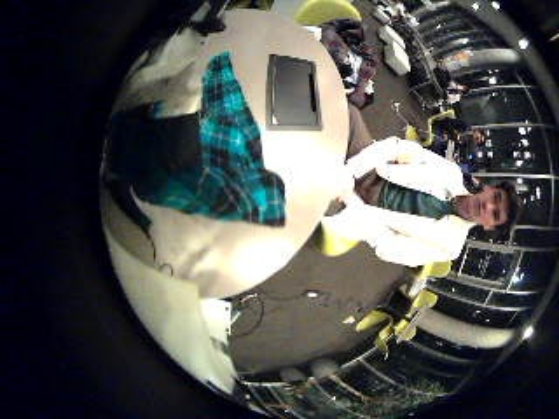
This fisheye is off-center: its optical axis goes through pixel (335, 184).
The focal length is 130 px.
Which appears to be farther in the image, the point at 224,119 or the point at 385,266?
the point at 385,266

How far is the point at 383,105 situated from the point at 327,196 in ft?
6.032

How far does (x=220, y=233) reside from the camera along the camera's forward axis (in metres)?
0.196

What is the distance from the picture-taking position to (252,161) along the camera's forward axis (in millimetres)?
217

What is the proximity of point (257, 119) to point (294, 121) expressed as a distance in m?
0.082

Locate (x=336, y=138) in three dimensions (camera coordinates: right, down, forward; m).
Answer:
(0.002, -0.122, 0.339)

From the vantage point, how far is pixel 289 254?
27.3 centimetres

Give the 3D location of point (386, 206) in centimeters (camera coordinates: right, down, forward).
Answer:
(24.3, 10.5, 58.9)

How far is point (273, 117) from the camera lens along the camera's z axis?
0.250 m

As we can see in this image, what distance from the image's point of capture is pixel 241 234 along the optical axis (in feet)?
0.721

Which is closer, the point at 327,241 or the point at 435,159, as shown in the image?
the point at 435,159

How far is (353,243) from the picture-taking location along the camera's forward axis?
73.9 centimetres

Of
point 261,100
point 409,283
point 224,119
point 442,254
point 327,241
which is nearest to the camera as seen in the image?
point 224,119

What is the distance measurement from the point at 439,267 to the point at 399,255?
241.1cm

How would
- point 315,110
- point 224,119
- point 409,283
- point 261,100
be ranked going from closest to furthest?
point 224,119
point 261,100
point 315,110
point 409,283

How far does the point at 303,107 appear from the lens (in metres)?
0.286

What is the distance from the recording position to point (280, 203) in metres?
0.235

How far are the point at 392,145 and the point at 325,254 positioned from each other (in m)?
0.703

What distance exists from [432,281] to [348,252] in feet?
9.665

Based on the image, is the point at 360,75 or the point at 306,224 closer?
the point at 306,224

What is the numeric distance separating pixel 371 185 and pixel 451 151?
1.354m

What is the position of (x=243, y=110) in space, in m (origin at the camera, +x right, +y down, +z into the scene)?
(-0.179, -0.144, 0.201)

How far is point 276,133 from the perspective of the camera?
0.842ft
